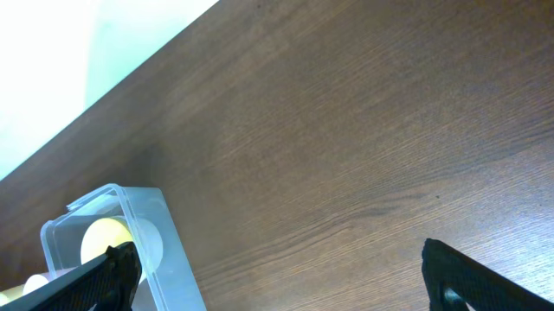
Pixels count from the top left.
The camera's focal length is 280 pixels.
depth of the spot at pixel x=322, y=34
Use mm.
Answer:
Estimated at 407 millimetres.
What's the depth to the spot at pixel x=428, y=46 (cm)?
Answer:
Maybe 35.7 centimetres.
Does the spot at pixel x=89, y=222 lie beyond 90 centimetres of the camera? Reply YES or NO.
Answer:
NO
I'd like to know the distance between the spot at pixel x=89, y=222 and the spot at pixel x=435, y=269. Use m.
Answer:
Close to 0.554 metres.
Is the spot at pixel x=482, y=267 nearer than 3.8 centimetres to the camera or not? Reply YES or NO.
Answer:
NO
